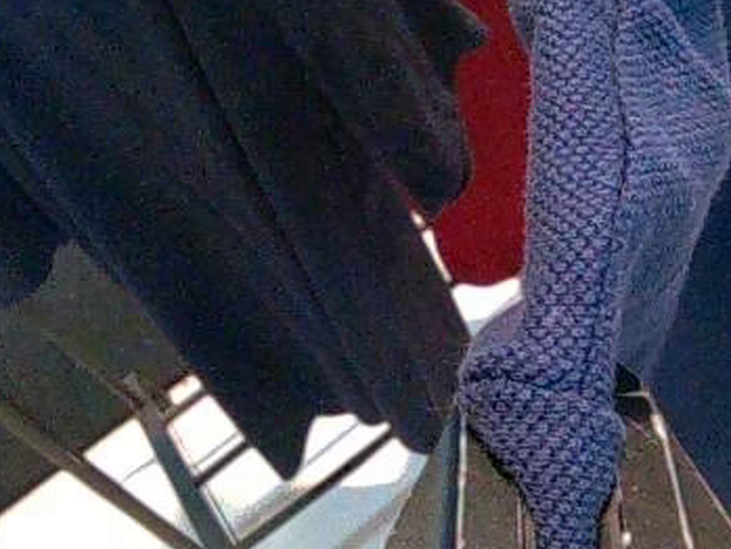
* **range to the point at <220, 24>:** 45 cm
* **the point at <248, 246> to the point at <220, 24> straight line:** 18 cm
* **far object the point at <248, 246> vs the point at <616, 462>:** The point at <248, 246>
* **the point at <591, 292> observed depth:** 8 cm
* **viewer distance to the point at <434, 327>:** 66 cm
* **camera depth of the point at <281, 179>:** 53 cm
* **the point at <432, 508> distance from lens:** 8 cm
